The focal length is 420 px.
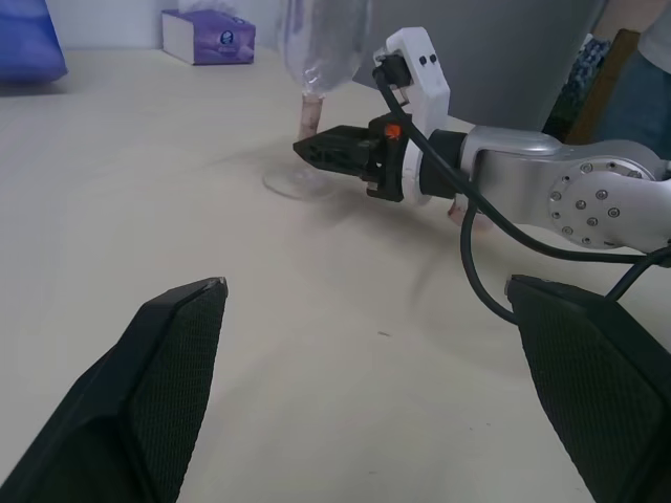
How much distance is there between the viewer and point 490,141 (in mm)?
255

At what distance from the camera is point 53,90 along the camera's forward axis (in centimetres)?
44.0

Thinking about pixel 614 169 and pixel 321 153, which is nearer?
pixel 614 169

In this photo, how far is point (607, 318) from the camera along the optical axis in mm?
73

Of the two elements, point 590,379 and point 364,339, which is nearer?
point 590,379

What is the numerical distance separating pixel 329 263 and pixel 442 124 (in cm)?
12.3

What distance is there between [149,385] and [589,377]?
0.240 ft

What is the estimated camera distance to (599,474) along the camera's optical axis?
70mm

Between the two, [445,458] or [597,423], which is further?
[445,458]

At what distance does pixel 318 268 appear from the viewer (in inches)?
10.81

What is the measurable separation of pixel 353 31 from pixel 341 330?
0.631 ft

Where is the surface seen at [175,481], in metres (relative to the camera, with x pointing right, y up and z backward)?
(-0.028, -0.040, -0.071)

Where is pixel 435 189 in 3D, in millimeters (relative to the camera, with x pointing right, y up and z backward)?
(67, 44, -281)

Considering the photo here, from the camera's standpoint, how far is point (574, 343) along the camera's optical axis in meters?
0.076

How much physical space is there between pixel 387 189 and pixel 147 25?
0.559 metres

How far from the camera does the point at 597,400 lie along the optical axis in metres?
0.070

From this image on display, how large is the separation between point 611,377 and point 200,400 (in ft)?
0.247

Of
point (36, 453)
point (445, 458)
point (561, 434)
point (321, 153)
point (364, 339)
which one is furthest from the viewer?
point (321, 153)

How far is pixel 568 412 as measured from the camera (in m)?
0.078

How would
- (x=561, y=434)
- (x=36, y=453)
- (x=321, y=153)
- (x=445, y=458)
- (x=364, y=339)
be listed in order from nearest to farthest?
(x=36, y=453)
(x=561, y=434)
(x=445, y=458)
(x=364, y=339)
(x=321, y=153)

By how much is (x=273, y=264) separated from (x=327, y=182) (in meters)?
0.133

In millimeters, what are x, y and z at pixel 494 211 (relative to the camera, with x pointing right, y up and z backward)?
(92, 25, -241)

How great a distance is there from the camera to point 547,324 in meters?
0.085
